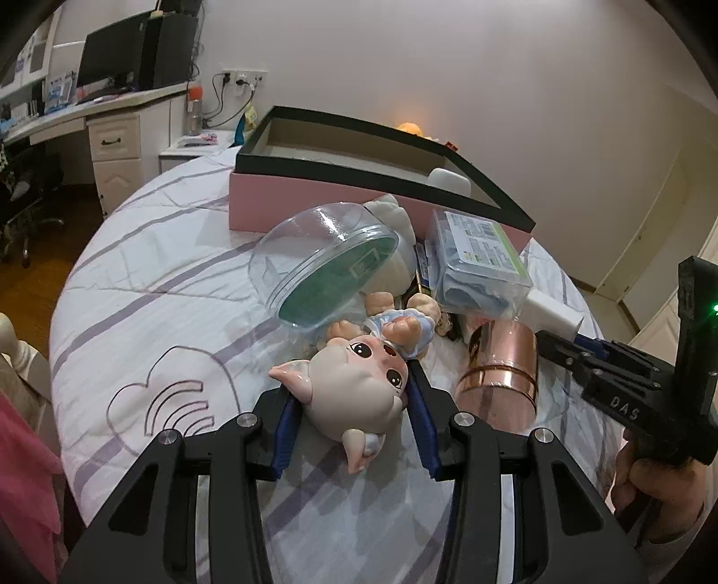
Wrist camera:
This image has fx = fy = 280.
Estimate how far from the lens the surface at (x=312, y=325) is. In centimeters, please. 12.7
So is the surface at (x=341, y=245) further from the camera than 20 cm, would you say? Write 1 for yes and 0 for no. 0
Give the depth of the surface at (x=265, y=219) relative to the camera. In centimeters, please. 19.1
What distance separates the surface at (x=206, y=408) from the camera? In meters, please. 0.099
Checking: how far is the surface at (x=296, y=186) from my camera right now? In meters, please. 0.177
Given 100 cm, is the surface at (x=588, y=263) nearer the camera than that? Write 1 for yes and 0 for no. 0
